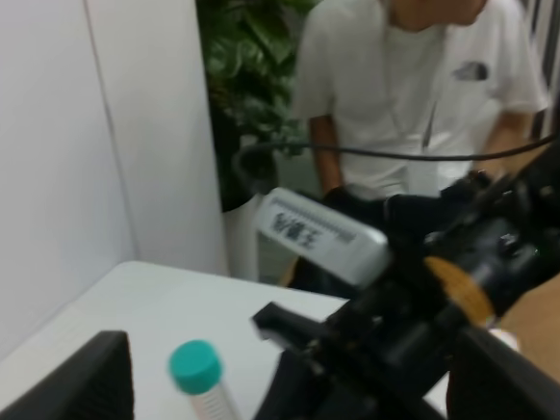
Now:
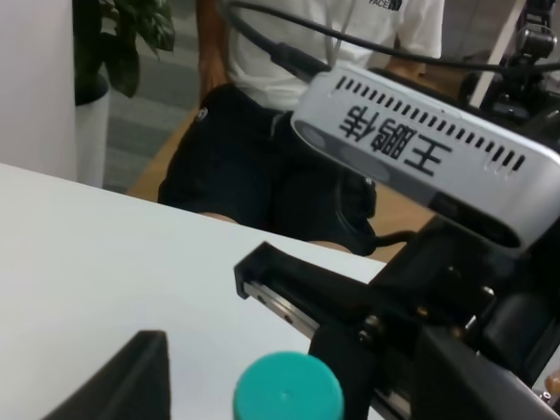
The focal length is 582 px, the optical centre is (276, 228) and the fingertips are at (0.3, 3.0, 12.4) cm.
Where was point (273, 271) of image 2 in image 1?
[275, 319]
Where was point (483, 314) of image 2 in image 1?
[369, 331]
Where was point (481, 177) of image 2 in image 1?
[333, 248]
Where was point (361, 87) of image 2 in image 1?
[279, 205]
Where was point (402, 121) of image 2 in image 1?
[299, 220]
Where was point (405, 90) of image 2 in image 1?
[302, 201]
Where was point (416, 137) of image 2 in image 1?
[304, 228]
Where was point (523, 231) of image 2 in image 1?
[356, 281]
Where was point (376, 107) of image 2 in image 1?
[287, 213]
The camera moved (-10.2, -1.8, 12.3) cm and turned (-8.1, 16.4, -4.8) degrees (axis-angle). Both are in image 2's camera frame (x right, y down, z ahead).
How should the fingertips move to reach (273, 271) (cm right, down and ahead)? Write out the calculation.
Match in image 1: (275, 319)
Lens distortion: small
Corrected for the turn = (275, 319) rotated by (8.1, -16.4, 4.8) degrees = (100, 230)
Parallax in x = 100 - 273 = -173 px
Pixels from centre = 100 - 276 = -176 px
Depth = (focal length × move right - pixels from centre × move ahead) / parallax = (582 × (-10.2) - (-176) × 12.3) / (-173) = (-5936.4 - (-2164.8)) / (-173) = -3771.6 / (-173) = 21.8 cm
Right of the camera = (x - centre x) × depth / focal length = (273 - 276) × 21.8 / 582 = -0.1 cm
Down from the camera = (y - centre y) × depth / focal length = (271 - 228) × 21.8 / 582 = 1.6 cm
From the fingertips = (right, down, depth) - fingertips = (-0.1, 1.6, 21.8) - (0.3, 3.0, 12.4) = (-0.4, -1.4, 9.4) cm
Would the fingertips close on that exact spot? no
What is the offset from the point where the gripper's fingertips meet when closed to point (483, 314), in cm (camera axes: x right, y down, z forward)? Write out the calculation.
Match in image 1: (369, 331)
Lens distortion: small
Corrected for the turn = (369, 331) rotated by (8.1, -16.4, 4.8) degrees = (196, 247)
Parallax in x = 196 - 483 = -287 px
Pixels from centre = 196 - 276 = -80 px
Depth = (focal length × move right - pixels from centre × move ahead) / parallax = (582 × (-10.2) - (-80) × 12.3) / (-287) = (-5936.4 - (-984)) / (-287) = -4952.4 / (-287) = 17.3 cm
Right of the camera = (x - centre x) × depth / focal length = (483 - 276) × 17.3 / 582 = 6.2 cm
Down from the camera = (y - centre y) × depth / focal length = (314 - 228) × 17.3 / 582 = 2.6 cm
From the fingertips = (right, down, depth) - fingertips = (6.2, 2.6, 17.3) - (0.3, 3.0, 12.4) = (5.9, -0.4, 4.9) cm
Would the fingertips close on that exact spot? no
